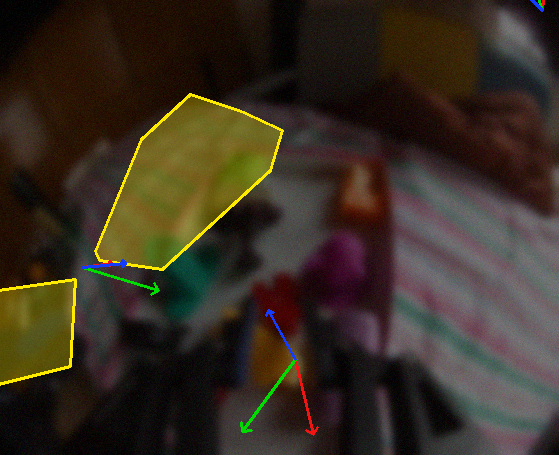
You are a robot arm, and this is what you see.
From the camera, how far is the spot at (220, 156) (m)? About 0.297 m.
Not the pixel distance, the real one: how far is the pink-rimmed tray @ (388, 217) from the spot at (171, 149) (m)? About 0.407 m.
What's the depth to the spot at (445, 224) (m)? About 0.180 m.
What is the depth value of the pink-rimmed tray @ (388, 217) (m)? About 0.162 m.
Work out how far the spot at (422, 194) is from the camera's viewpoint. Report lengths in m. About 0.198 m.
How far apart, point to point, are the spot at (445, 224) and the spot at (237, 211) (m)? About 0.212 m.
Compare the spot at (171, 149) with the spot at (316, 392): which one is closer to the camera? The spot at (316, 392).
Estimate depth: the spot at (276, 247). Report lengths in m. About 0.189 m.
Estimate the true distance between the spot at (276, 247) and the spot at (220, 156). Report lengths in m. About 0.193 m.
